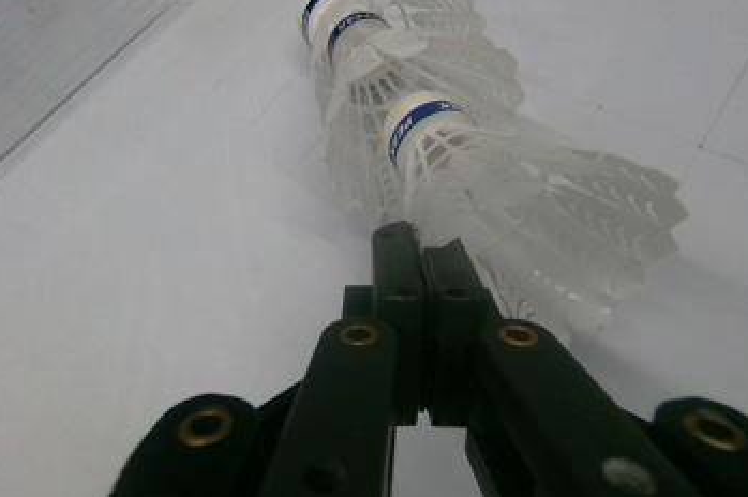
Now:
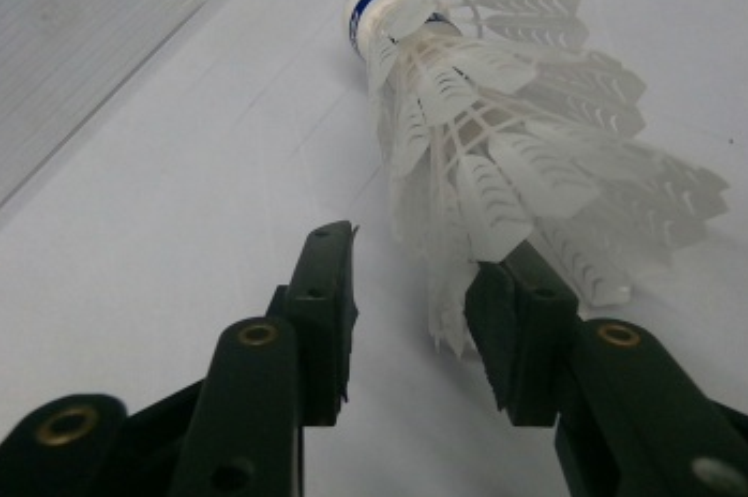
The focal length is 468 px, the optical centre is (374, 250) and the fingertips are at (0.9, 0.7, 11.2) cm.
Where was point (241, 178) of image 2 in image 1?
[207, 144]
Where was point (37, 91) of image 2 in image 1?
[24, 72]
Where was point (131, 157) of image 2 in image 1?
[111, 127]
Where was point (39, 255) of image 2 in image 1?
[26, 211]
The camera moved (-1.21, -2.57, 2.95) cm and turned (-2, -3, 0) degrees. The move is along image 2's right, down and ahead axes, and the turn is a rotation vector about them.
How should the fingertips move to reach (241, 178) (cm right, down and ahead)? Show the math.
Match in image 1: (207, 144)
Lens distortion: small
Without the rotation = (207, 144) rotated by (2, 3, 0) degrees = (233, 129)
Disparity in y = 129 − 178 = -49 px
Pixels from centre = 129 − 250 = -121 px
Depth = (focal length × move down − pixels from centre × move ahead) ÷ disparity = (468 × (-2.57) − (-121) × 2.95) ÷ (-49) = (-1202.76 − (-356.95)) ÷ (-49) = -845.81 ÷ (-49) = 17.3 cm
Right of the camera = (x − centre x) × depth ÷ focal length = (241 − 374) × 17.3 ÷ 468 = -4.9 cm
Down from the camera = (y − centre y) × depth ÷ focal length = (178 − 250) × 17.3 ÷ 468 = -2.7 cm
From the fingertips = (right, down, depth) − fingertips = (-4.9, -2.7, 17.3) − (0.9, 0.7, 11.2) = (-5.8, -3.4, 6.1) cm
Between the fingers? no
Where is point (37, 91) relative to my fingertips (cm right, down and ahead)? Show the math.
Match in image 1: (24, 72)
Lens distortion: small
Without the rotation = (24, 72) rotated by (2, 3, 0) degrees = (56, 60)
Disparity in y = 60 − 91 = -31 px
Pixels from centre = 60 − 250 = -190 px
Depth = (focal length × move down − pixels from centre × move ahead) ÷ disparity = (468 × (-2.57) − (-190) × 2.95) ÷ (-31) = (-1202.76 − (-560.5)) ÷ (-31) = -642.26 ÷ (-31) = 20.7 cm
Right of the camera ≈ -15.1 cm
Down from the camera ≈ -7.1 cm
From the fingertips = (right, down, depth) − fingertips = (-15.1, -7.1, 20.7) − (0.9, 0.7, 11.2) = (-16.0, -7.8, 9.5) cm
Between the fingers? no
